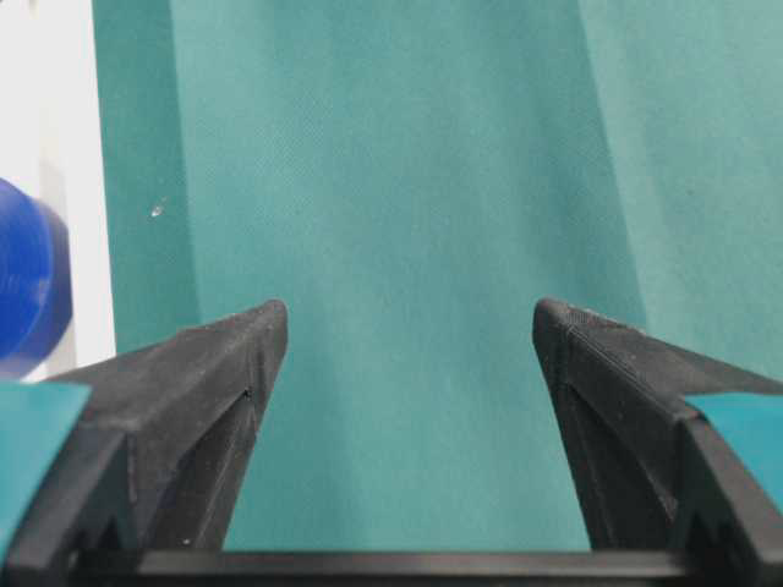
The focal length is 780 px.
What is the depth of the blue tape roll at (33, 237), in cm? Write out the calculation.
Real size ~ 5.4 cm
Edge pixels: (35, 203), (35, 366)
Size in pixels = 366 - 203 = 163 px
Depth = focal length * real size / size in pixels = 780 * 5.4 / 163 = 25.8 cm
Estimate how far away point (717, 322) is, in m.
0.240
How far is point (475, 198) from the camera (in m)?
0.259
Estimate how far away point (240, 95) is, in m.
0.278
